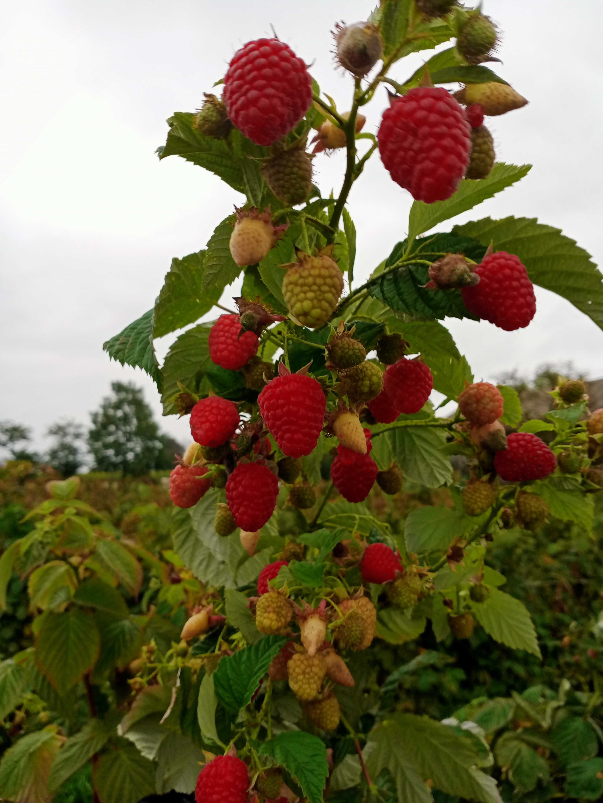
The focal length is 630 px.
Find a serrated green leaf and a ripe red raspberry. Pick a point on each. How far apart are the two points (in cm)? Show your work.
Serrated green leaf: at (183, 295), depth ≈ 19.3 cm
Ripe red raspberry: at (425, 143), depth ≈ 13.1 cm
Offset across the image ≈ 6.5 cm
Depth offset = 19.3 - 13.1 = 6.2 cm
Straight-line distance = √(offset across the image² + depth offset²) = √(6.5² + 6.2²) = 9.0 cm
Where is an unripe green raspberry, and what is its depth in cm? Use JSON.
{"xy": [313, 288], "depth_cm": 14.0}
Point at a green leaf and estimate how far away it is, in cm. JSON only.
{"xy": [463, 198], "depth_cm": 17.4}
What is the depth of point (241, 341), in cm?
16.9
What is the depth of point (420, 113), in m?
0.132
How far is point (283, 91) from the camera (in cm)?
13.7
